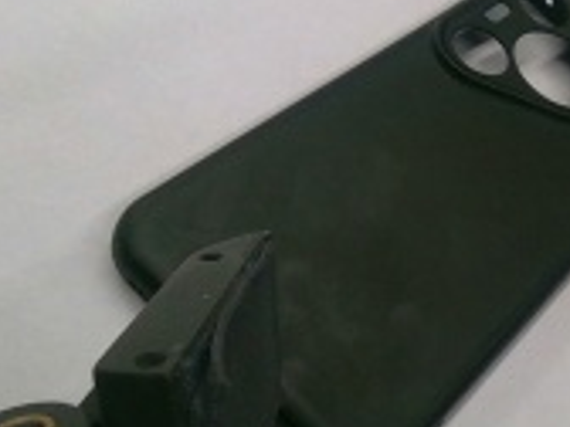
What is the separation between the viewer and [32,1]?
7.75 inches

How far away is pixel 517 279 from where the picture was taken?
0.555ft

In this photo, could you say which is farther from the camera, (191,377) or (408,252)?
(408,252)

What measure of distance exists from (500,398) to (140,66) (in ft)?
0.389

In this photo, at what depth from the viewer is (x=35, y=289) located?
0.158m

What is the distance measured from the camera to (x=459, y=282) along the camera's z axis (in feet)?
0.543

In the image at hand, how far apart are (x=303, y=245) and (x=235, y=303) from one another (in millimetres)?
74

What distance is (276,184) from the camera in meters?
0.171

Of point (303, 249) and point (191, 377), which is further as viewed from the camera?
point (303, 249)

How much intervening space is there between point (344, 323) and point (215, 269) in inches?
2.54

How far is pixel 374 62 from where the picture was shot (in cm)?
19.7

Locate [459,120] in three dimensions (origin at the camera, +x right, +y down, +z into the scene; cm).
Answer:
(4.6, -2.5, 19.2)

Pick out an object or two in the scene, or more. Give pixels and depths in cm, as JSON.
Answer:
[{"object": "black phone case", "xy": [415, 211], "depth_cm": 17.3}]

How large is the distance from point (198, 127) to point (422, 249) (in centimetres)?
6.2

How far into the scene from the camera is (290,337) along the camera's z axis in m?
0.151

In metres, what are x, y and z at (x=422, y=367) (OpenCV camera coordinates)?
(0.029, 0.033, 0.153)

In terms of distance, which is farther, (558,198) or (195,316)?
(558,198)

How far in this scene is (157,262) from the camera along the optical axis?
0.155 metres
